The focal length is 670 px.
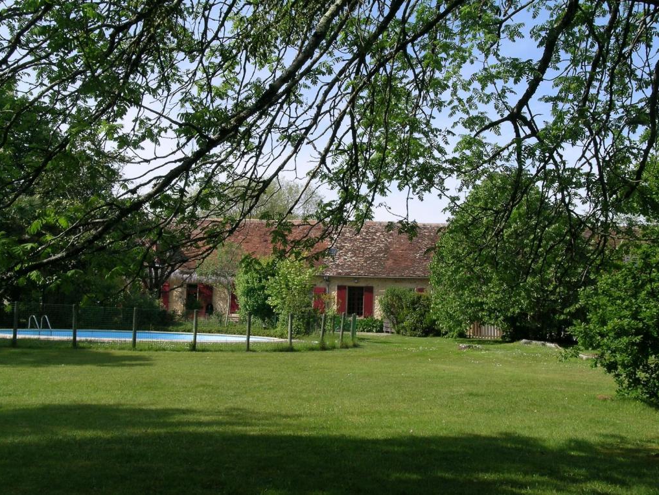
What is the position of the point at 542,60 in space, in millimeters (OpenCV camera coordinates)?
(2443, -2139, 7720)

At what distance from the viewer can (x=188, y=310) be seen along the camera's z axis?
35.5 metres

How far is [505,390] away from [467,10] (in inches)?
325

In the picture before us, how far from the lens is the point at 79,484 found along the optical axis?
6257 millimetres

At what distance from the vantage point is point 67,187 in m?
6.50

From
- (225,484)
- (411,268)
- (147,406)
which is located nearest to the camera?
(225,484)

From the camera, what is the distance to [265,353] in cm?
2095

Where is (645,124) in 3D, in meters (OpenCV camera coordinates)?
(3.51, -1.36, 7.50)

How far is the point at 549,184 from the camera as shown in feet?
25.7

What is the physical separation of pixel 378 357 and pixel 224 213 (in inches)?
570

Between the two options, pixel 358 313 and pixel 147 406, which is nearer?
pixel 147 406

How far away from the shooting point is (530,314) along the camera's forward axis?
1115 inches

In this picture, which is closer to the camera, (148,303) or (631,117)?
(631,117)

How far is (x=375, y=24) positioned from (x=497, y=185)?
2.57 m

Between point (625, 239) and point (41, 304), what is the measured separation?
58.4 ft

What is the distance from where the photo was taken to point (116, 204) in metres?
5.69

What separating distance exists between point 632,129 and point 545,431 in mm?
4317

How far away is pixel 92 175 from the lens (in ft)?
20.0

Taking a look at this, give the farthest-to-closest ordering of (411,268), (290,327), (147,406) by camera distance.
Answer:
(411,268) > (290,327) > (147,406)

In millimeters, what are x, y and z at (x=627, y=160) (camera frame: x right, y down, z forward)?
(3579, -1042, 8088)

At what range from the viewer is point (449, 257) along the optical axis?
881 centimetres

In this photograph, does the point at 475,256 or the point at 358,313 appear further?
the point at 358,313

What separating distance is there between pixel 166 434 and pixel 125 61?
454cm
